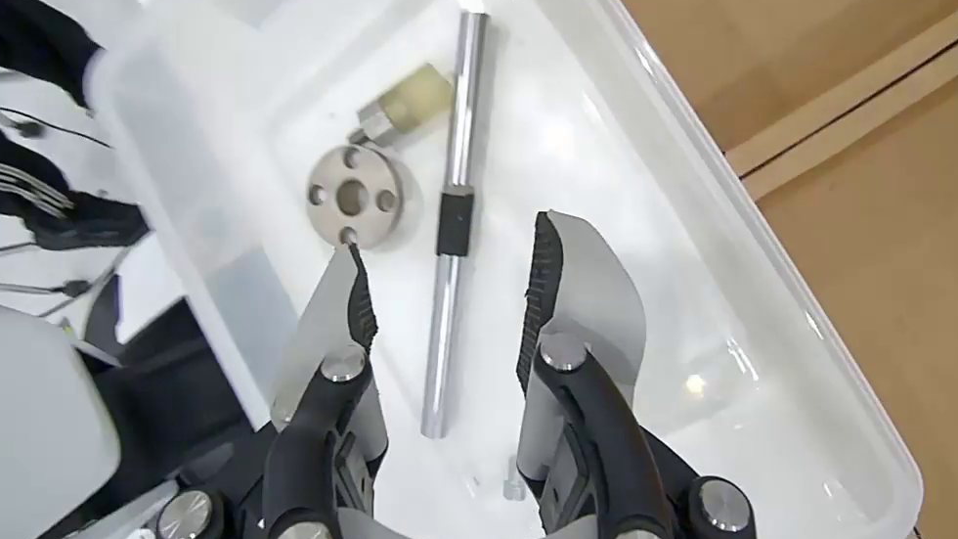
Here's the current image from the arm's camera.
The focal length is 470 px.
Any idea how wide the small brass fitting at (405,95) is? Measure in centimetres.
about 2.4 cm
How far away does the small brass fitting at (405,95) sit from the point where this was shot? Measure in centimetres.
about 23.9 cm
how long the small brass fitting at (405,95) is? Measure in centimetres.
about 6.3 cm
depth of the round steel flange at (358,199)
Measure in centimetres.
about 25.4 cm
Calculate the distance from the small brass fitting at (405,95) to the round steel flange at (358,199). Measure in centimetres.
about 6.1 cm
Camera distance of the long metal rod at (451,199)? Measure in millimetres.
about 240 mm
